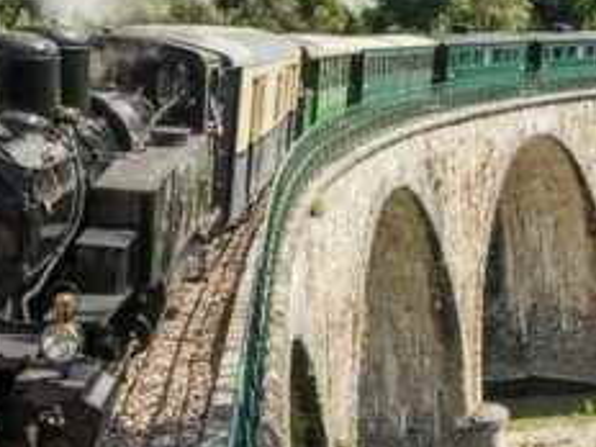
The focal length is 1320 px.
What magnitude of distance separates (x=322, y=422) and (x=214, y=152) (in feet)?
11.2

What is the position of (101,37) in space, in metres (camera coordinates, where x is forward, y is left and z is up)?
(11.44, 1.72, 1.62)

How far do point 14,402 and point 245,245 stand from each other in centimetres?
733

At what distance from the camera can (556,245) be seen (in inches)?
1271

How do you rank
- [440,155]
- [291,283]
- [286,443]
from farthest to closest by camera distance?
[440,155] → [291,283] → [286,443]

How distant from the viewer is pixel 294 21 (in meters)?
42.4

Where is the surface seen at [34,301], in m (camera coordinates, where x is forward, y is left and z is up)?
(8.62, 1.74, -0.52)

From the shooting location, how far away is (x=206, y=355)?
1021 centimetres

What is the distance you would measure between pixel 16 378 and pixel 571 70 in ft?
81.9

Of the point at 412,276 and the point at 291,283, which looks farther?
the point at 412,276

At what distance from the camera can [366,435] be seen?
77.9 feet

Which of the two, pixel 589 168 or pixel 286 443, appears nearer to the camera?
pixel 286 443

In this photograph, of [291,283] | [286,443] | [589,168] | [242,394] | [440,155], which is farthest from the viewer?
[589,168]

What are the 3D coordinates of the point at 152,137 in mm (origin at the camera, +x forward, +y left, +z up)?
(10551, 1169, 690)

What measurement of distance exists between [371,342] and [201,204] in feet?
41.8

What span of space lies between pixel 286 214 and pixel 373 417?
10553 mm

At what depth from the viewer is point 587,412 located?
96.9 feet

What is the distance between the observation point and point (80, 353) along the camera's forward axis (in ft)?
24.9

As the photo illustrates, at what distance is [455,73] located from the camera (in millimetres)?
25368

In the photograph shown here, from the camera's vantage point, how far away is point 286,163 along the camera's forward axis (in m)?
14.8

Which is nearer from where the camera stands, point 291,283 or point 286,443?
point 286,443

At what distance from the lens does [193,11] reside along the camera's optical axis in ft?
127

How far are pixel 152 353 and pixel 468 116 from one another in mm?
13880
